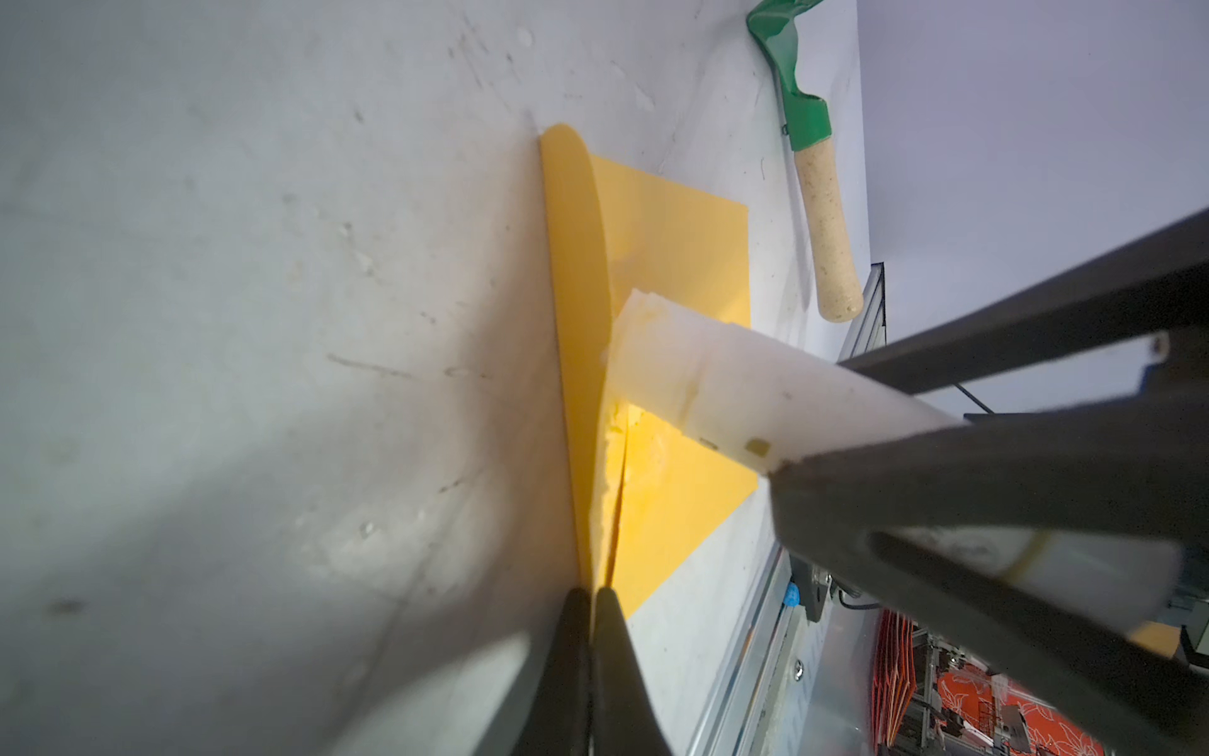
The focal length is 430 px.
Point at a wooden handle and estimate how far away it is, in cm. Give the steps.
Pixel: (837, 285)
Edges: (814, 144), (844, 321)
Span in pixels = sqrt((844 - 814)^2 + (321 - 144)^2) = 180 px
True span: about 8.7 cm
Distance = focal length * true span / span in pixels = 430 * 8.7 / 180 = 20.8 cm
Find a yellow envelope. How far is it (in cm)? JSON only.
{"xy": [657, 508], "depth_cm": 12.2}
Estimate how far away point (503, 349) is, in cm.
8.1
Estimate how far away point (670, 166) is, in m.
0.126
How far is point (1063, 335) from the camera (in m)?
0.071
